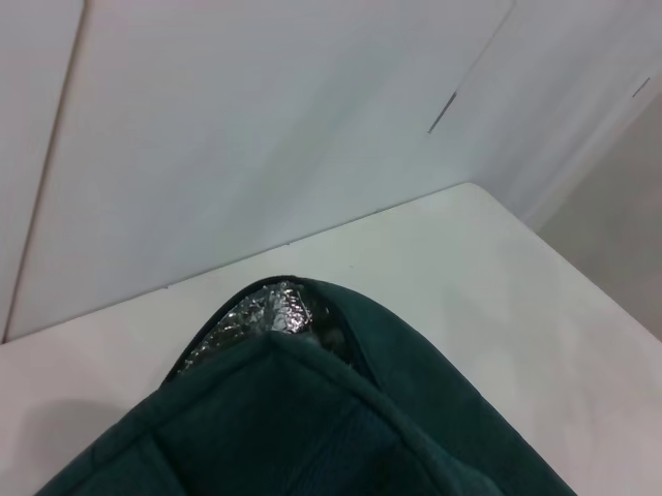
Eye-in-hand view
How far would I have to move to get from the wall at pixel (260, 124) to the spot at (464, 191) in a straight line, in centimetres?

47 centimetres.

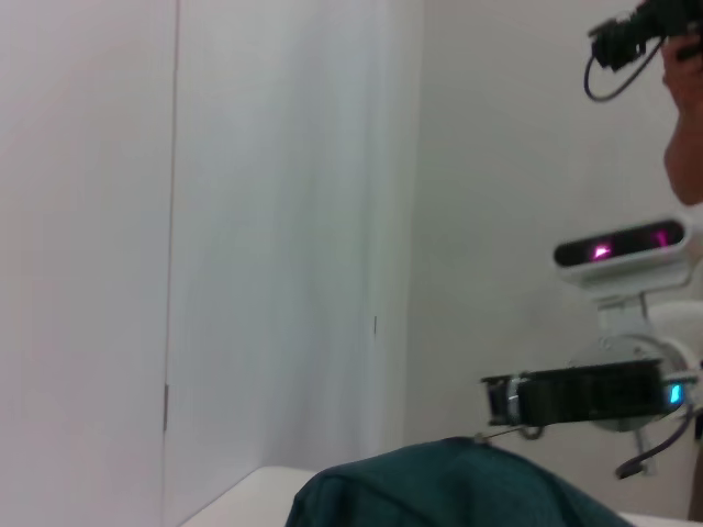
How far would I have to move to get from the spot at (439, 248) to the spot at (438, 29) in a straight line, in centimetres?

58 centimetres.

